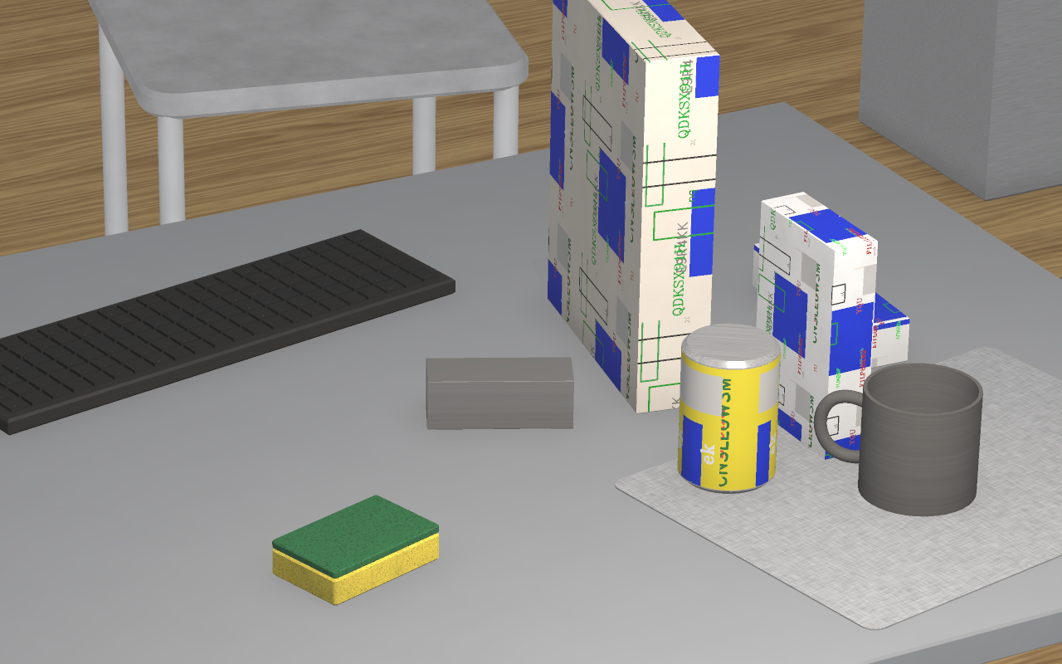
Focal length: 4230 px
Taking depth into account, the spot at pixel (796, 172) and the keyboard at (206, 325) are 62 cm apart.
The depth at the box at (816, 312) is 318 cm.
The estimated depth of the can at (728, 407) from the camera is 313 cm.
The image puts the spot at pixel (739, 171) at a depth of 372 cm.
